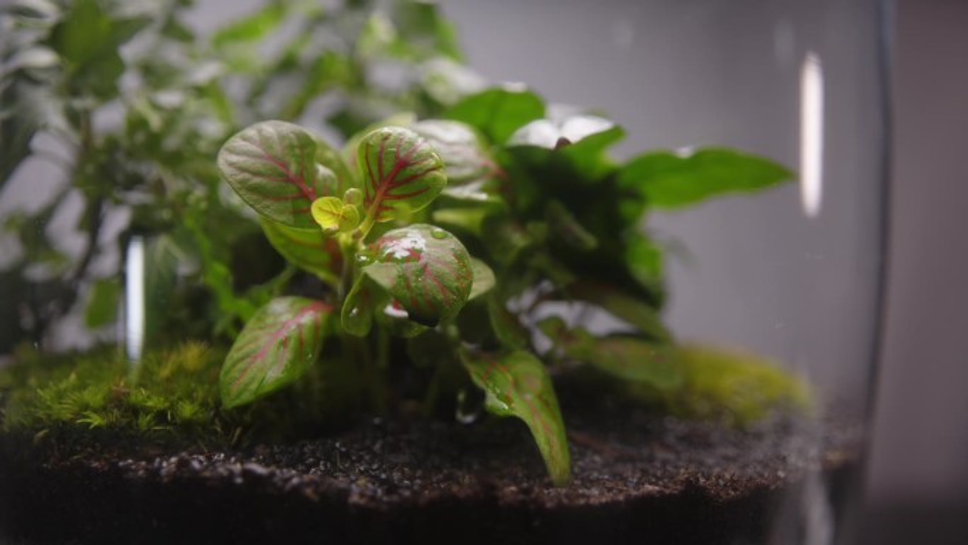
The wet leaf at pixel column 698, row 176 from the leaf with red vein at pixel column 525, row 404, distance? 85 mm
Can you tell me which is farther away, the variegated leaf at pixel column 282, row 170 or the surface at column 82, row 220? the surface at column 82, row 220
Looking at this photo, what's the depth of the wet leaf at pixel column 698, row 176? 294 mm
Please report the distance between the lens and the leaf with red vein at pixel column 525, row 404. 242 mm
Checking: how far is the surface at column 348, row 24 from my camera right now? 337 mm
How distant is the variegated leaf at pixel column 282, row 170 from the surface at column 0, row 443? 92 mm
